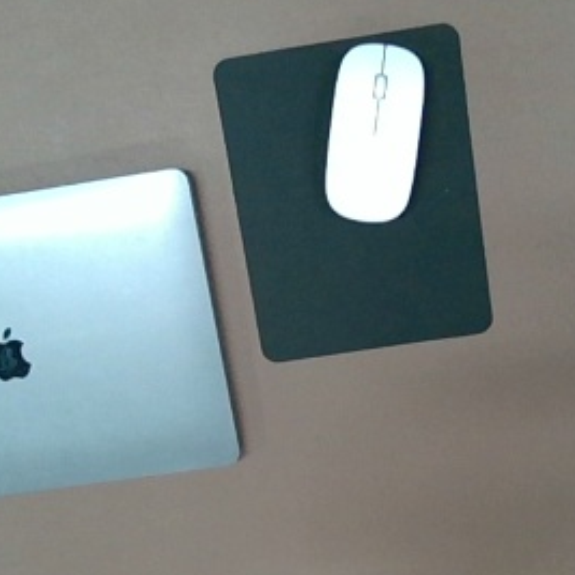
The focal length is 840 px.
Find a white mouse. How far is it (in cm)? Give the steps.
Pixel: (380, 89)
Opposite edges: (362, 219), (387, 44)
Span in pixels = √((387 - 362)² + (219 - 44)²) = 177 px
Real span ≈ 11.2 cm
Depth = focal length × real span / span in pixels = 840 × 11.2 / 177 = 53.2 cm
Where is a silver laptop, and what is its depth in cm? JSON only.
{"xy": [16, 343], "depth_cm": 59.0}
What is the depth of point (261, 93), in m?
0.556
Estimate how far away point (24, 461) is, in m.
0.612
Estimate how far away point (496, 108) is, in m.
0.558
